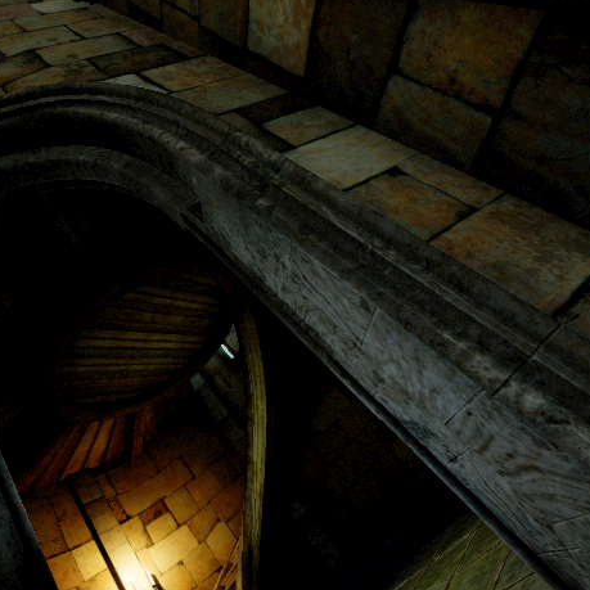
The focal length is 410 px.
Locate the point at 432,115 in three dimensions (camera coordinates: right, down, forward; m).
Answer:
(0.60, -0.80, 1.91)

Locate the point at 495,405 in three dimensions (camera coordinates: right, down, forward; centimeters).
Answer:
(56, 31, 120)

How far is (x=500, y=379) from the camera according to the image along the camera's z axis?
1.12m

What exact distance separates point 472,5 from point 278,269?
123cm

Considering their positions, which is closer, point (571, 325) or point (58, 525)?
point (571, 325)

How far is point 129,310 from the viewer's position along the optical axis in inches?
244

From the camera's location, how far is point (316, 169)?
185cm

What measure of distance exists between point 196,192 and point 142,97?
0.60 meters

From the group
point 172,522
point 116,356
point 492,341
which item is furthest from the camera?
point 172,522

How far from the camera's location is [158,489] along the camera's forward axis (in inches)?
367

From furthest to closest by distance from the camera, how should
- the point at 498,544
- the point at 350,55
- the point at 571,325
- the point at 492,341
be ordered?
the point at 498,544 → the point at 350,55 → the point at 571,325 → the point at 492,341

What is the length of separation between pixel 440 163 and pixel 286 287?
91cm

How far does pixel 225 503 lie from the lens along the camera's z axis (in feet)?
31.0

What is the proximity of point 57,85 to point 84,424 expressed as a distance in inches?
287

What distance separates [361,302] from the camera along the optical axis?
144cm

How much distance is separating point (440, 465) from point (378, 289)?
770 millimetres

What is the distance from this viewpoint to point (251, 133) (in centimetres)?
206

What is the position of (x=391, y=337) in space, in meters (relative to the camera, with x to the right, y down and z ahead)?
(0.32, 0.14, 1.42)

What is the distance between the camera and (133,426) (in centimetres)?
836

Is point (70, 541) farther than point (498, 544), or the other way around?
point (70, 541)

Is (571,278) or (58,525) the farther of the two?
(58,525)

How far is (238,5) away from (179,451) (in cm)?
982

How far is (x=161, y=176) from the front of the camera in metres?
2.17
